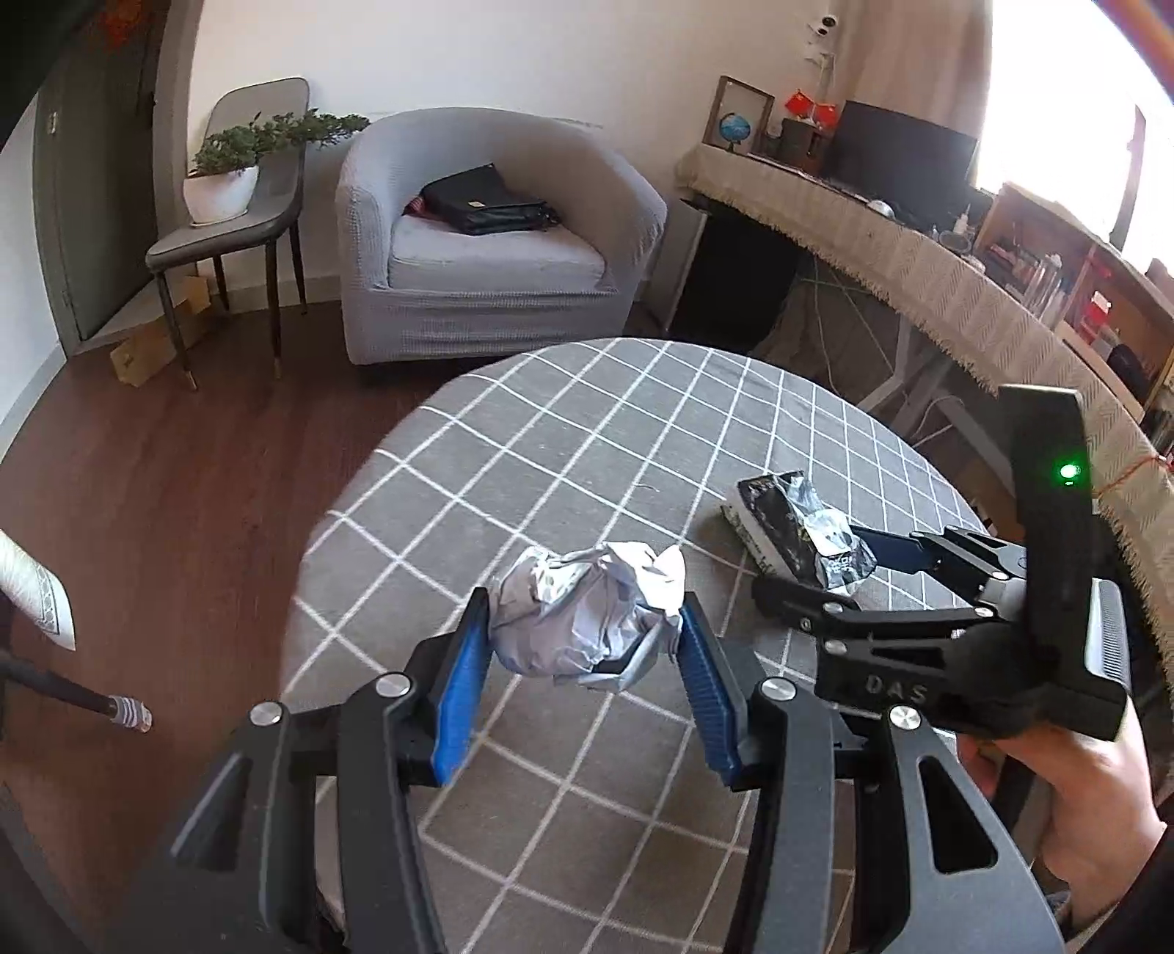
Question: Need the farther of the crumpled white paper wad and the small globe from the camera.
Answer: The small globe.

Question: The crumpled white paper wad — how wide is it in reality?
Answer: 32 millimetres.

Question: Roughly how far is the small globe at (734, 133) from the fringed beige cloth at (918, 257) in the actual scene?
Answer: 917 millimetres.

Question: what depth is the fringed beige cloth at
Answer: 643 millimetres.

